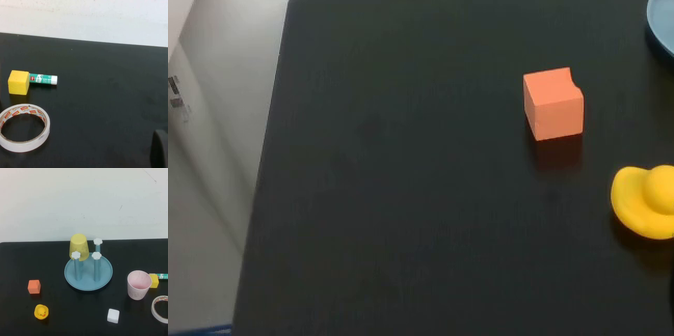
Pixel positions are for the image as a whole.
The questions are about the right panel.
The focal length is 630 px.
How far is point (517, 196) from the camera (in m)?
0.422
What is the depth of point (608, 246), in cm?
38.8
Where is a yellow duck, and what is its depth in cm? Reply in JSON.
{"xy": [652, 200], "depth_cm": 38.2}
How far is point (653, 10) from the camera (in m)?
0.566
